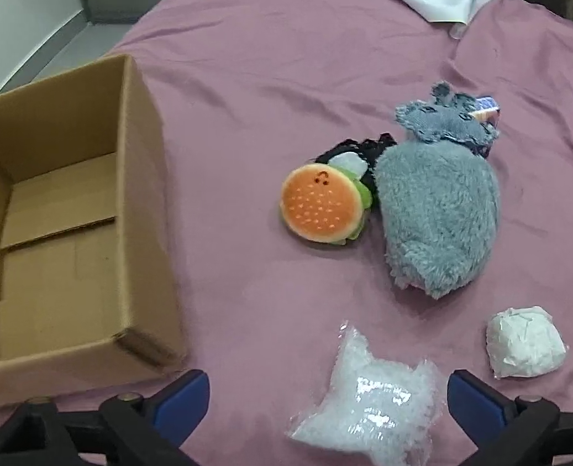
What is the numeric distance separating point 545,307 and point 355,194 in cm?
15.0

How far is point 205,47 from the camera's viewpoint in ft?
1.338

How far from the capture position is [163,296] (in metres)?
0.222

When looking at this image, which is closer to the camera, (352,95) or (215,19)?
(352,95)

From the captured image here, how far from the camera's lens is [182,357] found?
0.225m

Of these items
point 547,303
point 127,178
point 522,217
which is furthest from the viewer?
point 522,217

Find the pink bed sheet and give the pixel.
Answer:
(278,73)

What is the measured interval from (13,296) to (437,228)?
304 millimetres

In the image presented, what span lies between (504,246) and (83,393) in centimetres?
30.5

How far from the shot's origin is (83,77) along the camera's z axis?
25.4cm

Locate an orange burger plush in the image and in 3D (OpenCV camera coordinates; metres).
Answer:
[323,203], at (0.023, -0.019, 0.257)

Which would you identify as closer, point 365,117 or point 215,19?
point 365,117

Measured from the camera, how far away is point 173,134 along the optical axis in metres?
0.339

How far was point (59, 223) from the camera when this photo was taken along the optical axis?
0.954 ft

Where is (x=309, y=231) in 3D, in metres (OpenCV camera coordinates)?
(0.015, -0.001, 0.265)

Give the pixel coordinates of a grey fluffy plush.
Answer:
[436,216]

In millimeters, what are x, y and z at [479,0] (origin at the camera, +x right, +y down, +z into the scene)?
(241, -315, 437)

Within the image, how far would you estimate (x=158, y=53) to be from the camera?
40.8 centimetres

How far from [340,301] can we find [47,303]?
0.211 meters

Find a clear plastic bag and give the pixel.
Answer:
(369, 414)

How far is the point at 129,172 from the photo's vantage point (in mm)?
211
